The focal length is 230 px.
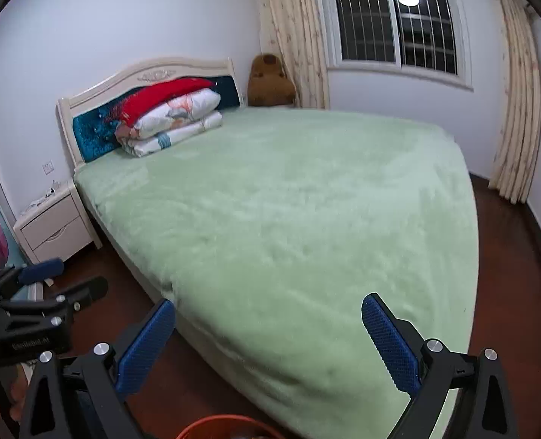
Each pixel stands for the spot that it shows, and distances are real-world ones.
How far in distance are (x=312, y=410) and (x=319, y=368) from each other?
56mm

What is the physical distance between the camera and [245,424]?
32.3 cm

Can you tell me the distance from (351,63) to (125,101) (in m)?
2.127

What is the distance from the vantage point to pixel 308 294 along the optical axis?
260mm

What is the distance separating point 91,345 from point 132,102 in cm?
131.0

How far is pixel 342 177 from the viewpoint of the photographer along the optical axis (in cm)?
54.9

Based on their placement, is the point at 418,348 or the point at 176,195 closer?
the point at 418,348

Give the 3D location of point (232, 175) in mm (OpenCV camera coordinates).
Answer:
(-105, -123, 636)

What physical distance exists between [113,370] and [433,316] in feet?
0.998

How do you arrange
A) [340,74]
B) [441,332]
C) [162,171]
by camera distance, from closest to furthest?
[441,332], [162,171], [340,74]

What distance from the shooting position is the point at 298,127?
3.757 ft

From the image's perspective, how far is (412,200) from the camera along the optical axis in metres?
0.417

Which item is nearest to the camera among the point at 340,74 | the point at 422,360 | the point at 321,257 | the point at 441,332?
the point at 422,360

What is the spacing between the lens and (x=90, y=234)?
3.944 feet

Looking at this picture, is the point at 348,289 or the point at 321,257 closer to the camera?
the point at 348,289

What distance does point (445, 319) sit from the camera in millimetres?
204

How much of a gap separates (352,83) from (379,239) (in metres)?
2.326

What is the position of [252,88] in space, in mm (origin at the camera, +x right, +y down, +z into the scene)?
(-196, -1431, 2237)

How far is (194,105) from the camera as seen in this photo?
1.298 metres

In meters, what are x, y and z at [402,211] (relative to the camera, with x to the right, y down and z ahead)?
(0.248, -0.019, 0.388)

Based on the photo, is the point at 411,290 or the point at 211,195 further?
the point at 211,195

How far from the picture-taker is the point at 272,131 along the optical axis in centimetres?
111.7

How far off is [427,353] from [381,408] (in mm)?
164
